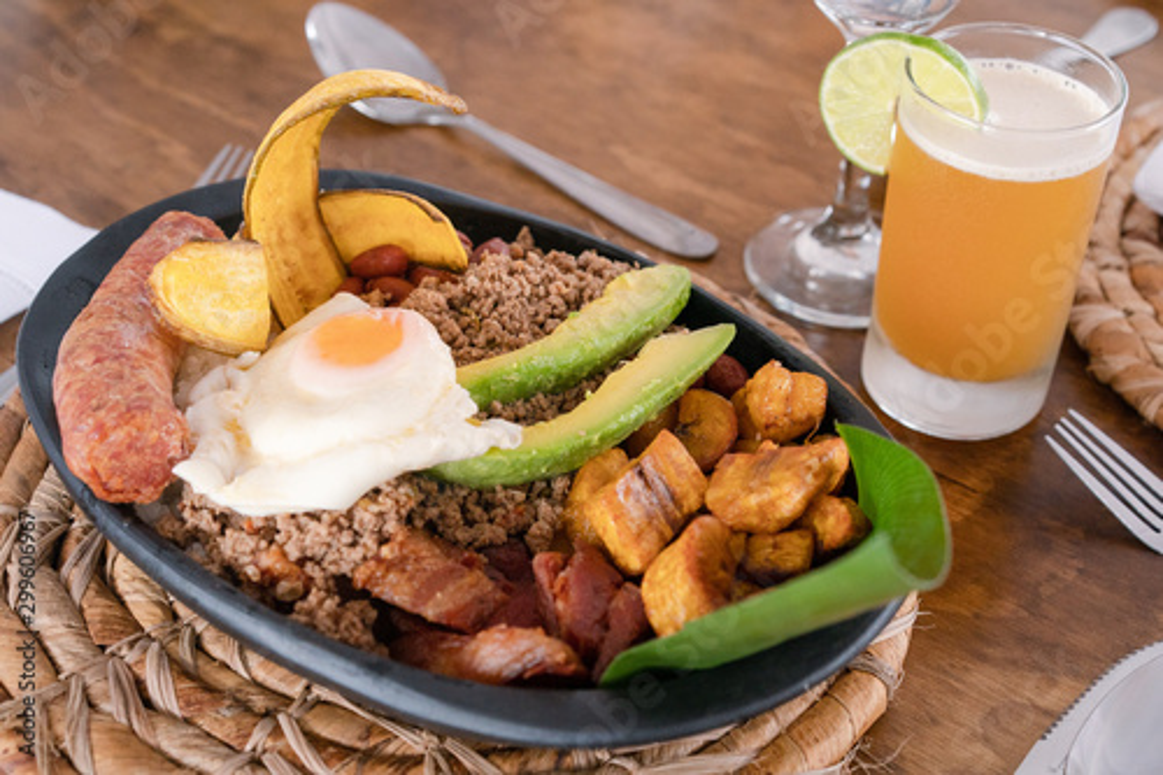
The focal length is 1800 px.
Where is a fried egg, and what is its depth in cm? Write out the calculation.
Location: (331, 413)
Opposite edges: (175, 468), (459, 385)
Size in pixels = √((459 - 175)² + (468 - 385)²) = 296 px
Physical size ≈ 9.7 cm
Distance from the camera = focal length · physical size / size in pixels = 1800 · 9.7 / 296 = 59.0 cm
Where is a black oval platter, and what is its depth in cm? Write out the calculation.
Location: (396, 680)
Opposite edges: (26, 331), (794, 694)
Size in pixels = √((794 - 26)² + (694 - 331)²) = 849 px
Physical size ≈ 25.2 cm
Distance from the camera = focal length · physical size / size in pixels = 1800 · 25.2 / 849 = 53.4 cm
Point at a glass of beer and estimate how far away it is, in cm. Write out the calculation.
Location: (987, 233)
Opposite edges: (931, 434), (1043, 33)
Size in pixels = √((1043 - 931)² + (434 - 33)²) = 416 px
Physical size ≈ 15.6 cm
Distance from the camera = focal length · physical size / size in pixels = 1800 · 15.6 / 416 = 67.5 cm
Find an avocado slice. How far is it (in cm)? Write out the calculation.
Location: (598, 413)
Opposite edges: (445, 480), (733, 333)
Size in pixels = √((733 - 445)² + (480 - 333)²) = 323 px
Physical size ≈ 10.8 cm
Distance from the camera = focal length · physical size / size in pixels = 1800 · 10.8 / 323 = 60.2 cm
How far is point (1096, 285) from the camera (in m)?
0.763
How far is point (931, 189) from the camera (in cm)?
66.8
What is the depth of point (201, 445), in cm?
57.7
